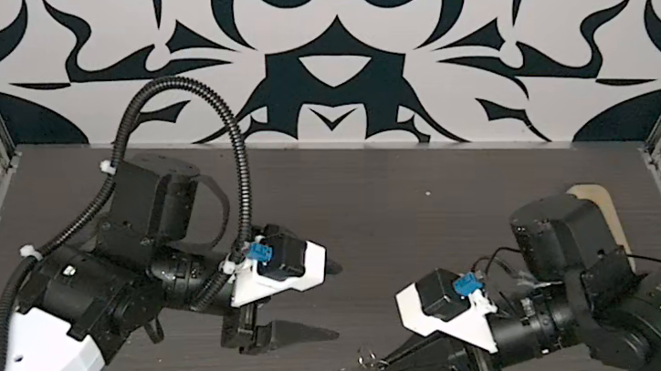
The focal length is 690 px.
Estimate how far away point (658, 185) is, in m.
1.22
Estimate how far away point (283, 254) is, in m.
0.52
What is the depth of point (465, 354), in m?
0.57
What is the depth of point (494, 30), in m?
1.10
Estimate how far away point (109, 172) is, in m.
0.55
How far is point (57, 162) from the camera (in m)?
1.24
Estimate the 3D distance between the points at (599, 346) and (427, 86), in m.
0.74
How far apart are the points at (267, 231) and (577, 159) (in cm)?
84.5
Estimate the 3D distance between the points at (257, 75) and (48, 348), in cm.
76.4
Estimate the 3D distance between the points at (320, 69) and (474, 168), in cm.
33.2
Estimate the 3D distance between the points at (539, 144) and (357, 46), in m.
0.41
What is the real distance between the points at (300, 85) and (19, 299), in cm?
75.3
